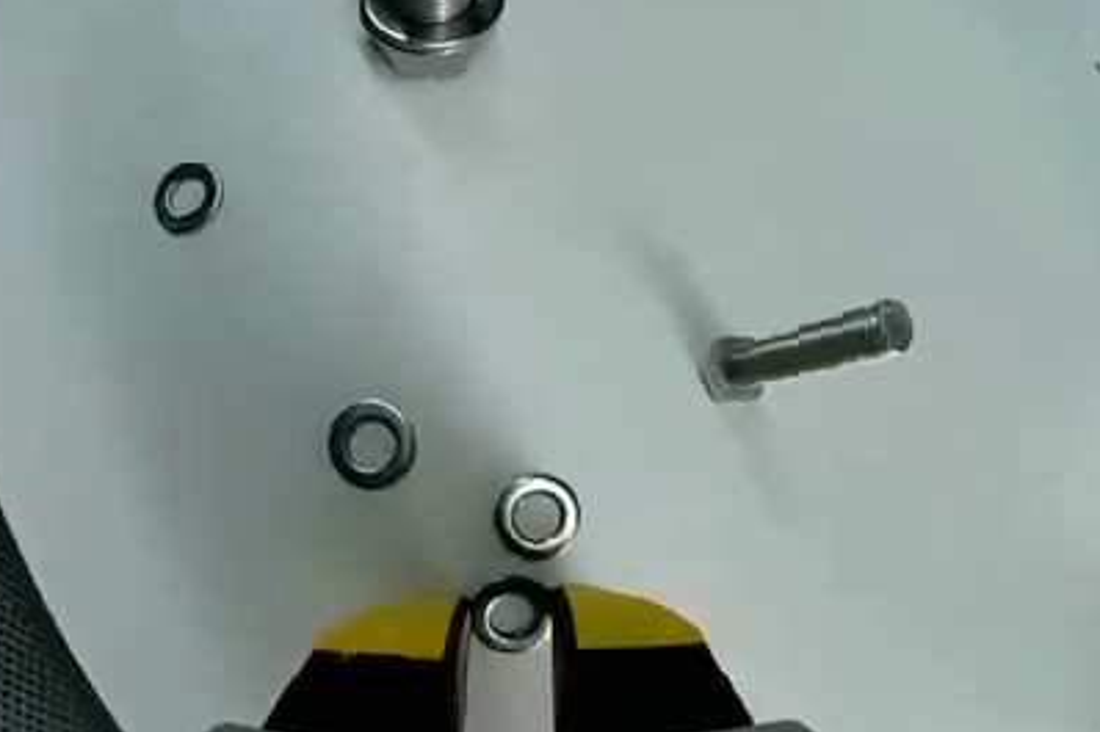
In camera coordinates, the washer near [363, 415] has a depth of 5.0 in.
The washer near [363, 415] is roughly 0.7 in across.
